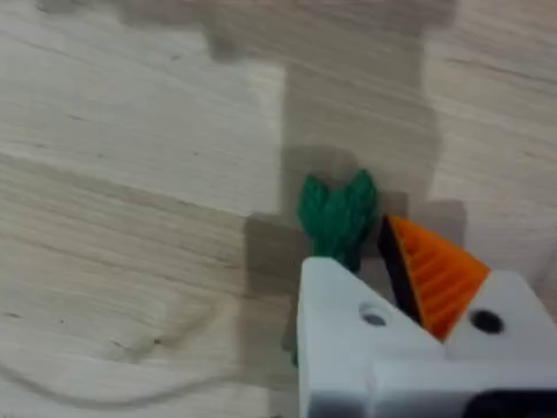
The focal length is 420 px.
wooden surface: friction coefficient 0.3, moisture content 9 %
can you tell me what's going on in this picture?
a gripper is reaching down over a pale wooden surface, right next to a small object with a forked end. the gripper casts a blocky shadow across the wood, and the picture is a bit blurry.

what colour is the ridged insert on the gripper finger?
the ridged insert is orange.

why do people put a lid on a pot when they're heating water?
the lid traps heat and steam, so the water boils faster.

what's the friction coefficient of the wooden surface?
the friction coefficient of the wooden surface is 0.3.

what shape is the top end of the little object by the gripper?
it splits into two leaf-like points, a bit like a v.

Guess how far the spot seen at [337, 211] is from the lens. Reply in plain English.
19.5 cm from the camera.

